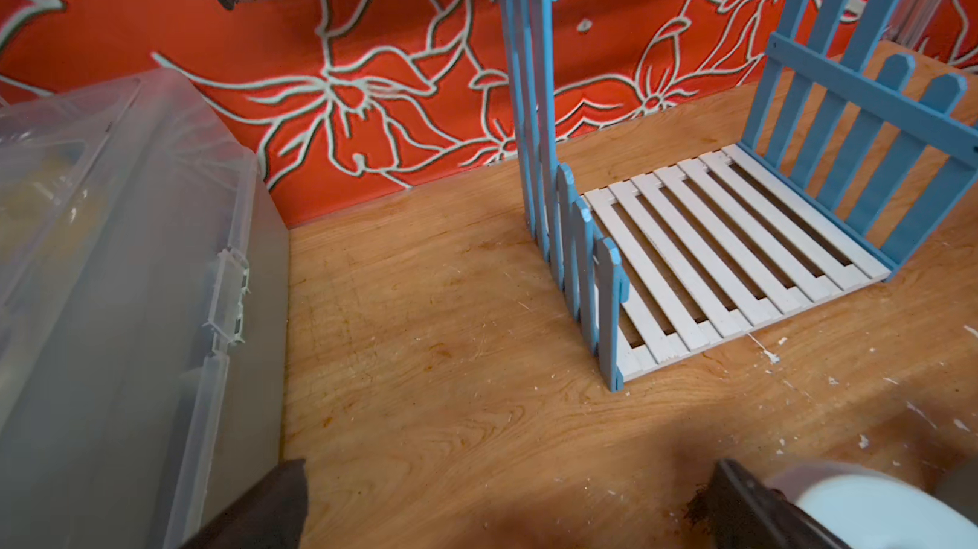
Are my fingertips within 60 centimetres of the blue picket near (948,87)?
yes
